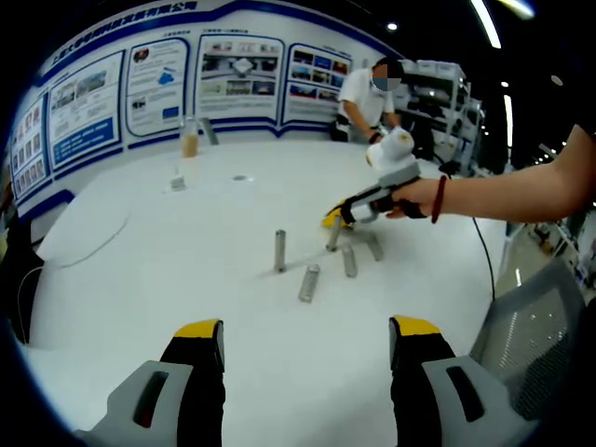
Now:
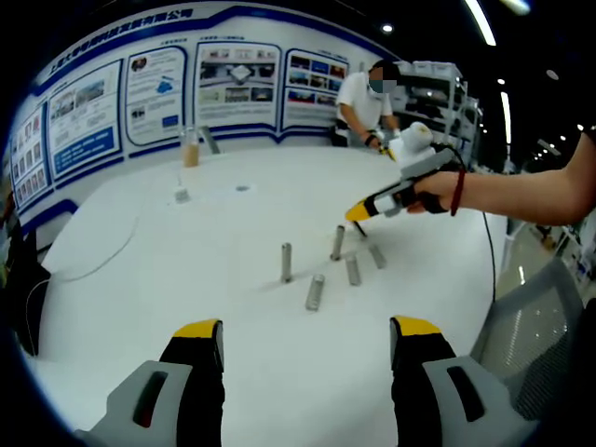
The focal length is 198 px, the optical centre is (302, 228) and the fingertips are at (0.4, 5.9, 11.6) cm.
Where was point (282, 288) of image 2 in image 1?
[276, 277]
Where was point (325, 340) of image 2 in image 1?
[319, 333]
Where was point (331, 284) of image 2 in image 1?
[327, 275]
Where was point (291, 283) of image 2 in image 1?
[285, 273]
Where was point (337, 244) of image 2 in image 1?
[334, 234]
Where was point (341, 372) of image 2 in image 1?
[336, 367]
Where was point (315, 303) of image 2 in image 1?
[308, 294]
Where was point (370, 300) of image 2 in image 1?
[366, 293]
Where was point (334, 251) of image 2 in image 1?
[331, 242]
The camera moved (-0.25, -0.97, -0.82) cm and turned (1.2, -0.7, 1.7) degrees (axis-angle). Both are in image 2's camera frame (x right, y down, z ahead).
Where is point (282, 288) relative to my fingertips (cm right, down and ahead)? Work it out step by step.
Match in image 1: (276, 277)
Lens distortion: small
Corrected for the turn = (276, 277) rotated by (-1.2, 0.7, -1.7) degrees = (280, 282)
Parallax in y = 282 - 288 = -6 px, too small to triangulate
Depth ≈ 25.0 cm
Right of the camera ≈ -2.7 cm
Down from the camera ≈ 7.9 cm
Offset = (right, down, depth) - fingertips = (-2.7, 7.9, 25.0) - (0.4, 5.9, 11.6) = (-3.1, 2.0, 13.4) cm
Is that point where the fingertips would close? no
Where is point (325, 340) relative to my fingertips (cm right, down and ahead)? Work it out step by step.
Match in image 1: (319, 333)
Lens distortion: too large to triangulate
Depth ≈ 18.8 cm
Right of the camera ≈ 2.4 cm
Down from the camera ≈ 12.1 cm
Offset = (right, down, depth) - fingertips = (2.4, 12.1, 18.8) - (0.4, 5.9, 11.6) = (2.0, 6.2, 7.2) cm
Is that point where the fingertips would close? no
